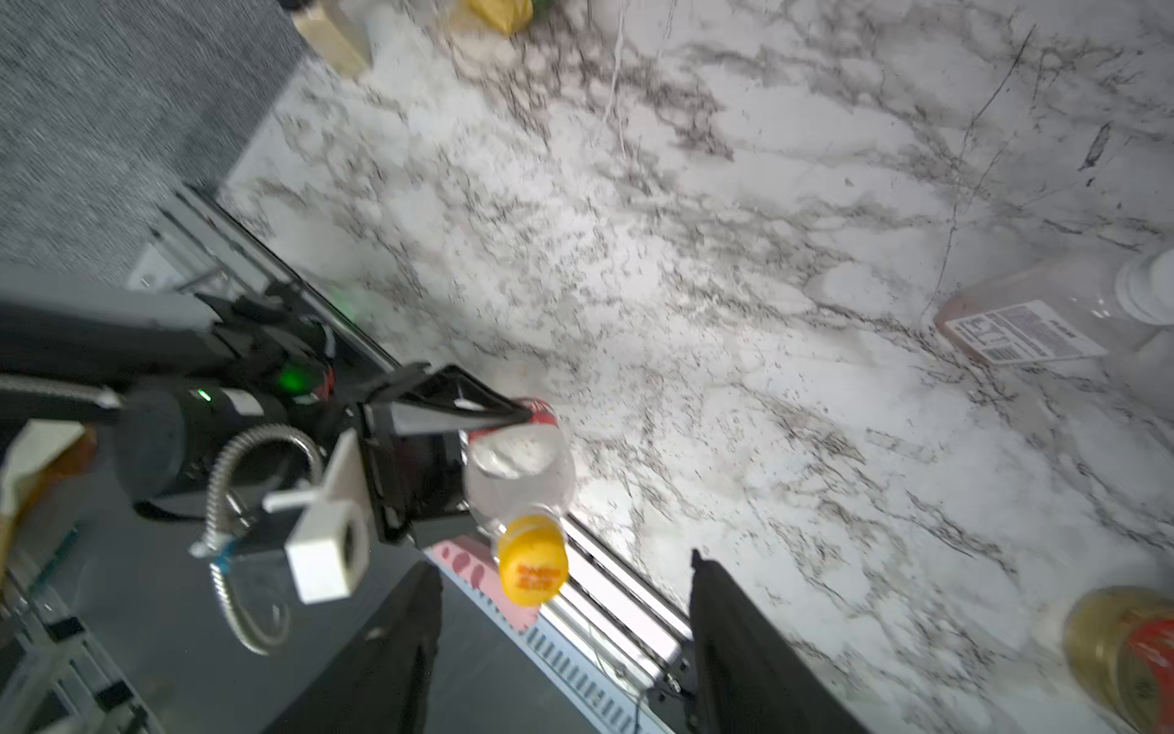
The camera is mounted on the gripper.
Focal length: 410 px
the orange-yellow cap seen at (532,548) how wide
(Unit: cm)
3.1
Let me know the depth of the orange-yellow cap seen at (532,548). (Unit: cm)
18.6
